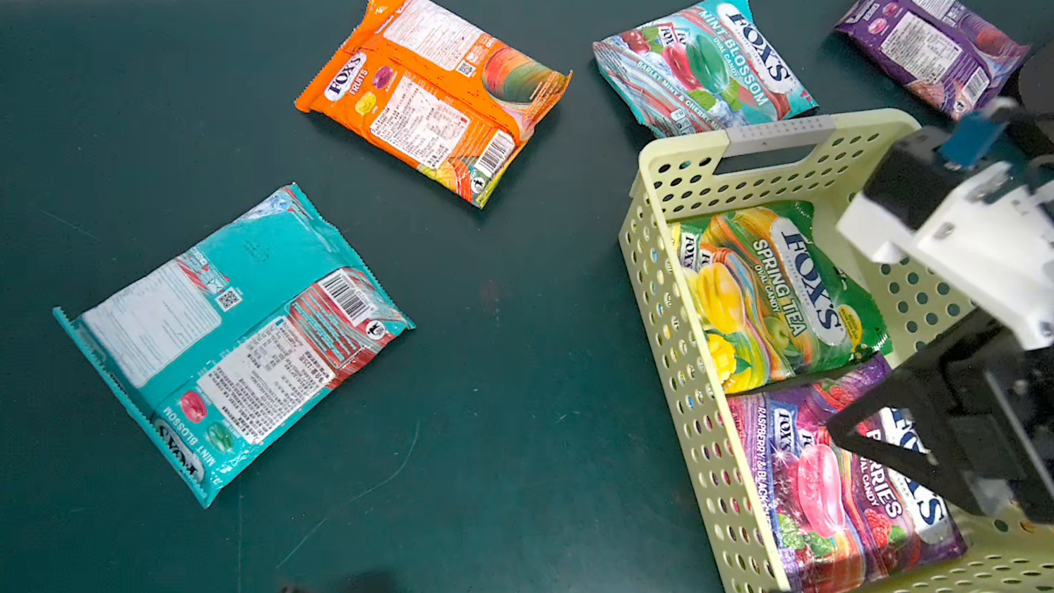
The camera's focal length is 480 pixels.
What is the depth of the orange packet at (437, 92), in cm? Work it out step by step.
True size ≈ 16.4 cm
Edge pixels: (345, 42), (527, 141)
Size in pixels = sqrt((527 - 345)^2 + (141 - 42)^2) = 207 px
Depth = focal length * true size / size in pixels = 480 * 16.4 / 207 = 38.0 cm
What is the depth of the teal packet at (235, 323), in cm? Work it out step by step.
True size ≈ 12.2 cm
Edge pixels: (181, 255), (306, 412)
Size in pixels = sqrt((306 - 181)^2 + (412 - 255)^2) = 201 px
Depth = focal length * true size / size in pixels = 480 * 12.2 / 201 = 29.1 cm
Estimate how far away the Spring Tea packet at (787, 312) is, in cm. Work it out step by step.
True size ≈ 12.2 cm
Edge pixels: (755, 207), (806, 373)
Size in pixels = sqrt((806 - 755)^2 + (373 - 207)^2) = 174 px
Depth = focal length * true size / size in pixels = 480 * 12.2 / 174 = 33.7 cm
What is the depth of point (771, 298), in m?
0.335
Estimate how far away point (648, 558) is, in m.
0.297
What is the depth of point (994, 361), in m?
0.184
